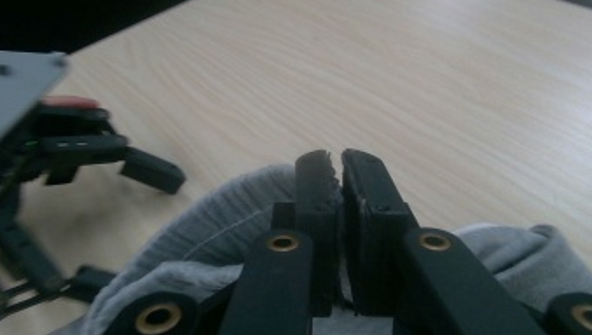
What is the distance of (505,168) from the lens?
25.1 cm

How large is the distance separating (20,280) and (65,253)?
0.066m

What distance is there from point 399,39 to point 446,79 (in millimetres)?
72

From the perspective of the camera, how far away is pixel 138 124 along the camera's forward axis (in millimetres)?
323

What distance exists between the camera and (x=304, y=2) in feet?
1.407

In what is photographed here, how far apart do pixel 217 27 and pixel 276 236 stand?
1.275 ft

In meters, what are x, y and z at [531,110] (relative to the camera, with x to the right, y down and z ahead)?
(0.178, -0.043, 0.283)

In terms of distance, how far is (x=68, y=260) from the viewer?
24.6cm

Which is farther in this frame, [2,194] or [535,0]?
[535,0]

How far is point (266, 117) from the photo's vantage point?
1.020ft

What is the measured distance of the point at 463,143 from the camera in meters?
0.269

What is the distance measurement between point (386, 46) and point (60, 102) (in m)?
0.273

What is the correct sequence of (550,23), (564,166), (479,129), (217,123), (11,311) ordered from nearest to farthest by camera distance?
(11,311)
(564,166)
(479,129)
(217,123)
(550,23)

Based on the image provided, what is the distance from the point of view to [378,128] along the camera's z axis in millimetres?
289

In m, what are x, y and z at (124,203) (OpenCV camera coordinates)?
(-0.121, 0.025, 0.270)

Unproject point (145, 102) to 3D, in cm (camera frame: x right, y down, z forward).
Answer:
(-13.6, -6.0, 34.3)

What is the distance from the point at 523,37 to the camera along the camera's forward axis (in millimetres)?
343

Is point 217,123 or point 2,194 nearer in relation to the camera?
point 2,194

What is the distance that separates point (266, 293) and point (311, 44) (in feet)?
1.128

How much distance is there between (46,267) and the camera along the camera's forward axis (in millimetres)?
187

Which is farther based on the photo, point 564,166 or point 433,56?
point 433,56

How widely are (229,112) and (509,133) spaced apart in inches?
8.52

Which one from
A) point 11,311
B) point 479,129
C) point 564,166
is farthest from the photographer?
point 479,129
